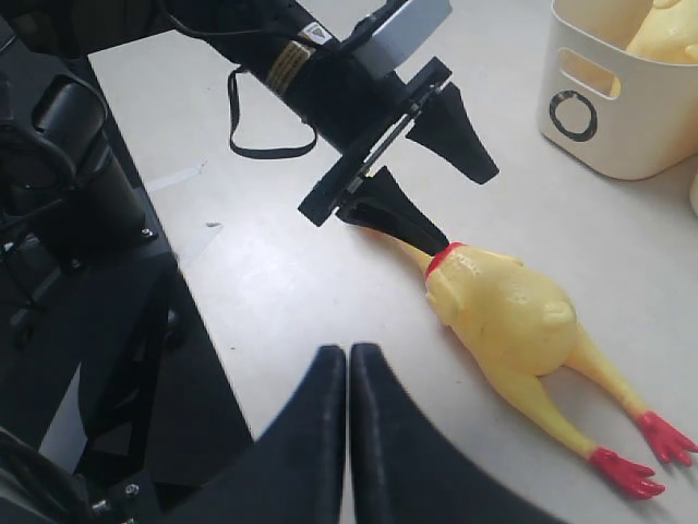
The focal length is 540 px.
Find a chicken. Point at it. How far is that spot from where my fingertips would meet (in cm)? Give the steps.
Where the fingertips would meet: at (344, 382), depth ≈ 12.0 cm
Chicken: at (515, 319), depth ≈ 39.2 cm
Forward = object depth - fingertip depth = 39.2 - 12.0 = 27.2 cm
Right of the fingertips ≈ 12.3 cm
Down from the fingertips ≈ 2.6 cm
Total distance = √(forward² + right² + down²) = √(27.2² + 12.3² + 2.6²) = 30.0 cm
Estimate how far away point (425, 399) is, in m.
0.427
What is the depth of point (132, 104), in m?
0.752
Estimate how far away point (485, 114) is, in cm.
67.6
